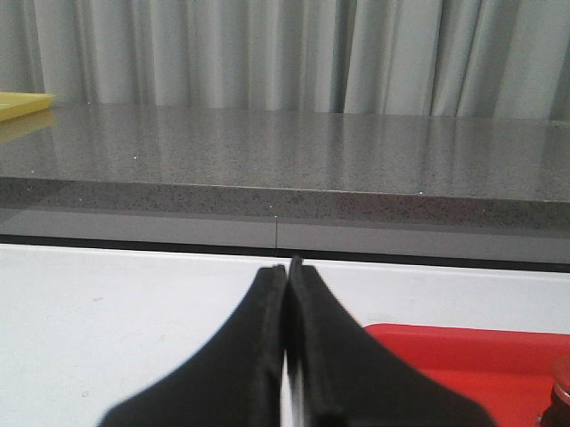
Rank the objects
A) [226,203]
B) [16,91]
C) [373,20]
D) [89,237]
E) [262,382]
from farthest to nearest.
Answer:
[16,91], [373,20], [89,237], [226,203], [262,382]

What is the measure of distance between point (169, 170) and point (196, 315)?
23.3cm

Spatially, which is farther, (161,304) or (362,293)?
(362,293)

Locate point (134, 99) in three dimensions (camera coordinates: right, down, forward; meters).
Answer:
(-0.402, -0.253, 1.171)

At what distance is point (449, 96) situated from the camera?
1.105 metres

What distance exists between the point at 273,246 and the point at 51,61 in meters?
0.873

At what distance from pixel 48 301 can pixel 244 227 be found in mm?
236

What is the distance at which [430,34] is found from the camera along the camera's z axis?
104.9cm

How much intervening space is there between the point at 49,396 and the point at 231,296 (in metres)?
0.195

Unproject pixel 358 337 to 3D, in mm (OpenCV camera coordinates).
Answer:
(14, 27, 82)

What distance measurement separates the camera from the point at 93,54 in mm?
1116

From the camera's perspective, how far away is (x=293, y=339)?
10.3 cm

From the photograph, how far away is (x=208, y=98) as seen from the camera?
113.7cm

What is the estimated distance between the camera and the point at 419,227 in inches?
21.69

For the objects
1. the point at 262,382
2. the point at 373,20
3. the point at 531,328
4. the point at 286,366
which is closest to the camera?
the point at 262,382

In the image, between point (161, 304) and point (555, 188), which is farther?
point (555, 188)

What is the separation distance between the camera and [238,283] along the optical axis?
0.517 meters

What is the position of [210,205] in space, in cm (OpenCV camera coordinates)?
(-9.6, 1.6, 55.9)

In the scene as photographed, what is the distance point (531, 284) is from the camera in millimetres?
528

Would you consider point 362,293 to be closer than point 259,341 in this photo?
No

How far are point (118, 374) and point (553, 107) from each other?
115.3 centimetres

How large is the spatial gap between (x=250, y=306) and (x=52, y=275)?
0.508 m

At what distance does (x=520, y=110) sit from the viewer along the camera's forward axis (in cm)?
113.6
